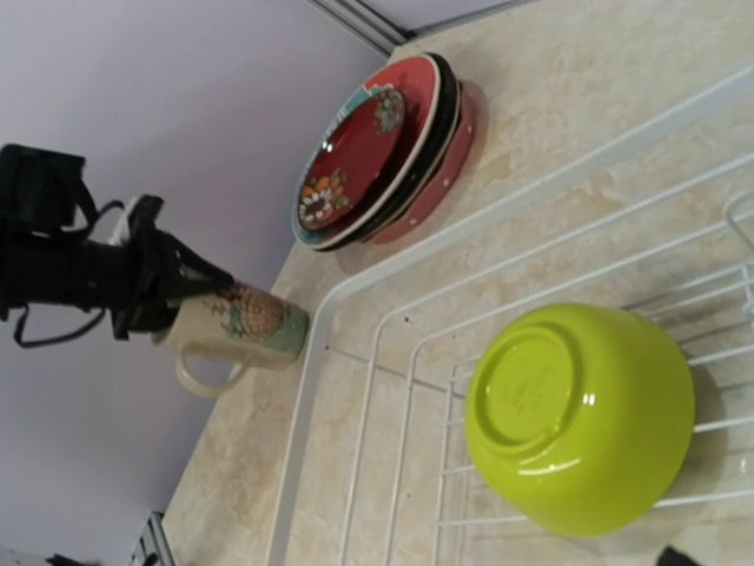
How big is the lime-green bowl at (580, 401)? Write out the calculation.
Real size ≈ 10.0 cm
Edge pixels: (529, 516), (630, 313)
Apparent size = sqrt((630 - 529)^2 + (516 - 313)^2) = 227 px
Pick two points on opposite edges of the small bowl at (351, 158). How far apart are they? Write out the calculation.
Real size ≈ 16.0 cm
Edge pixels: (300, 223), (401, 94)
Apparent size = sqrt((401 - 300)^2 + (223 - 94)^2) = 164 px
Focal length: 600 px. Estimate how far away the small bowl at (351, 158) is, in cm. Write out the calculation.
Distance = focal length * real size / apparent size = 600 * 16.0 / 164 = 58.5 cm
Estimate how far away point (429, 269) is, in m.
0.491
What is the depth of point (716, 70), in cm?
33.0
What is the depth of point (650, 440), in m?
0.222
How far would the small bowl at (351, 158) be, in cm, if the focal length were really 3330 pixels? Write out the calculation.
Distance = focal length * real size / apparent size = 3330 * 16.0 / 164 = 324.9 cm
